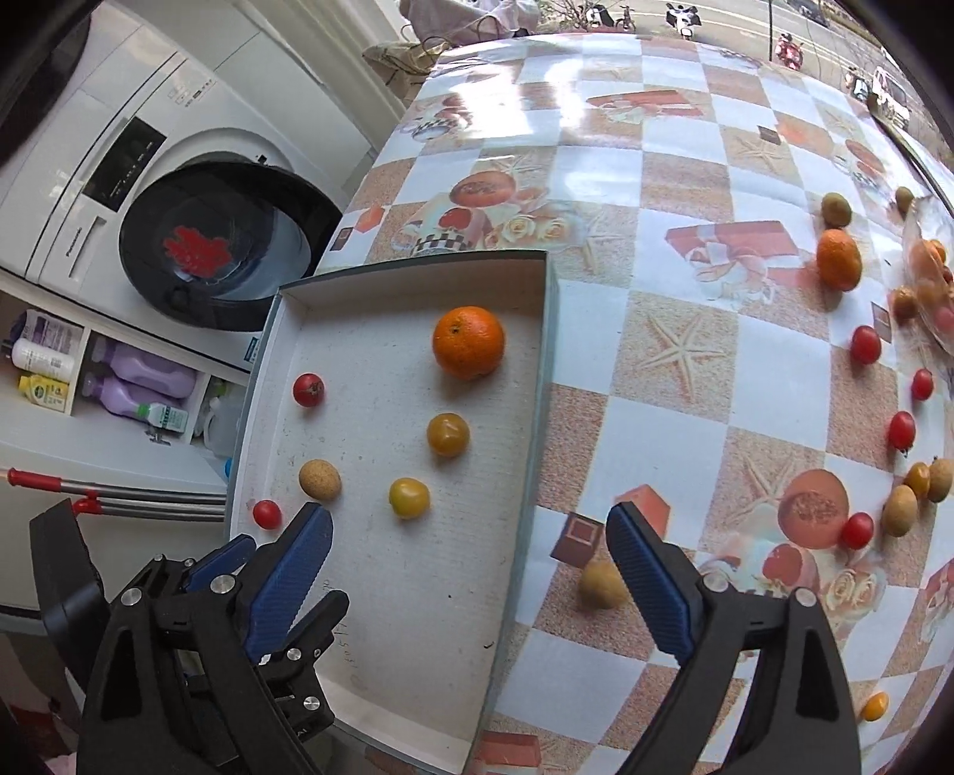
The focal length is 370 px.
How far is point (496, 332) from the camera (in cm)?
18.1
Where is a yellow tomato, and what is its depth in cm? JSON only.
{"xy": [409, 498], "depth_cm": 18.3}
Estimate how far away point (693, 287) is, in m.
0.169
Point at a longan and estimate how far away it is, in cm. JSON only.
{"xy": [603, 585], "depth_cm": 13.9}
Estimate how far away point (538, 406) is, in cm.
15.3
